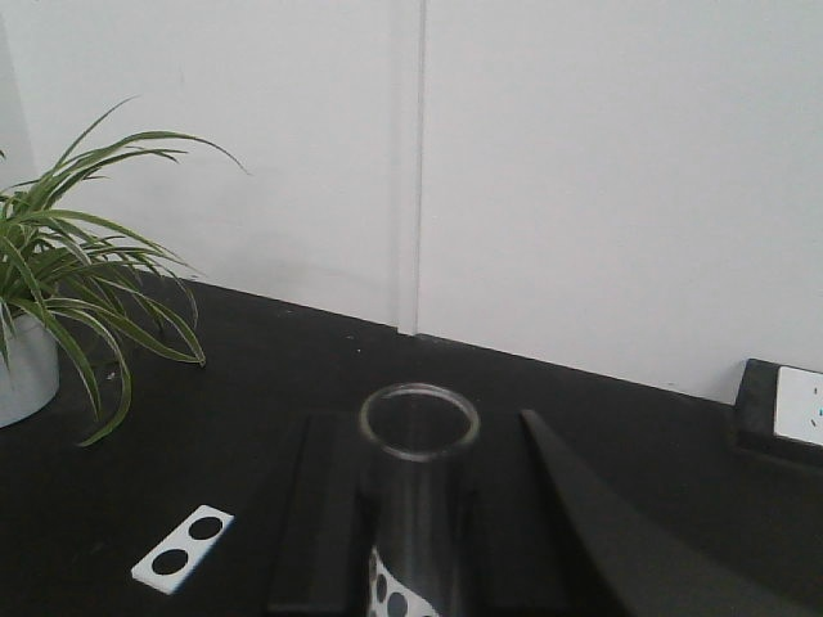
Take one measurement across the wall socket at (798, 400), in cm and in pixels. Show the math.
True size ≈ 8.2 cm
Edge pixels: (798, 369), (798, 440)
Size in the image = 440 - 369 = 71 px
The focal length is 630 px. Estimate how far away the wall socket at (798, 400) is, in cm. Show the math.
Depth = focal length * true size / size in the image = 630 * 8.2 / 71 = 72.8 cm
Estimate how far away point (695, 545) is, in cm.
57.5
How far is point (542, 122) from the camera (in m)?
0.745
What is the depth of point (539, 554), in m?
0.078
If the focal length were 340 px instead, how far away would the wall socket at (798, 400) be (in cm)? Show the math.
Depth = focal length * true size / size in the image = 340 * 8.2 / 71 = 39.3 cm
